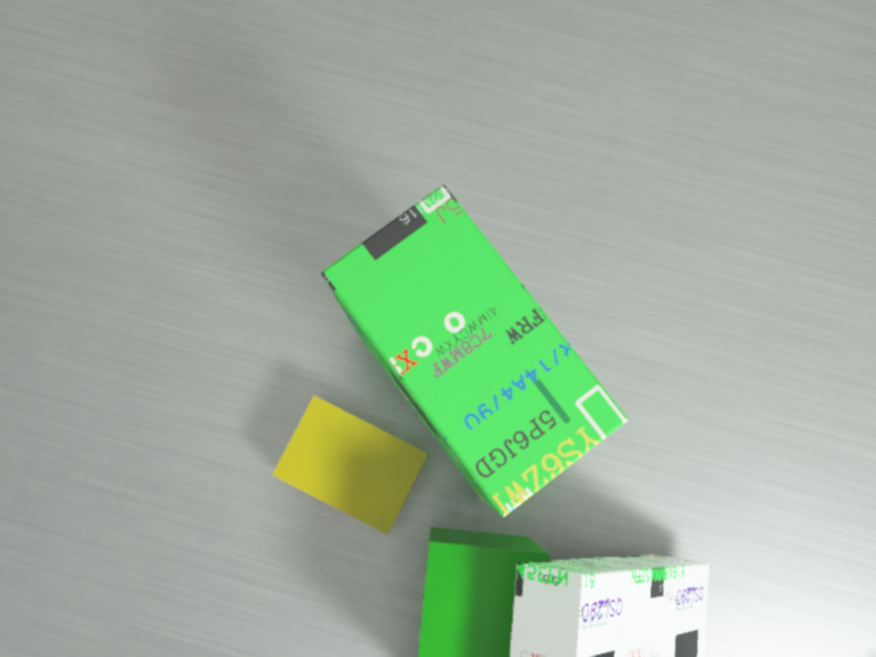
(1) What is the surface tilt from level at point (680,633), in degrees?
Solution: 52
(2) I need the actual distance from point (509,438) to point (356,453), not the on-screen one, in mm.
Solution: 91
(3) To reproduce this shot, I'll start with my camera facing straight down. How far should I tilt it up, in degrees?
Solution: 9
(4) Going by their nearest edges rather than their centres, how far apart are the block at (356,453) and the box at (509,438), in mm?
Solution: 5
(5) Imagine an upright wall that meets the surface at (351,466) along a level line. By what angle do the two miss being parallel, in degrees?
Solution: 90
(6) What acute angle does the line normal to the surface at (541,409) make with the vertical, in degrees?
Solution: 0
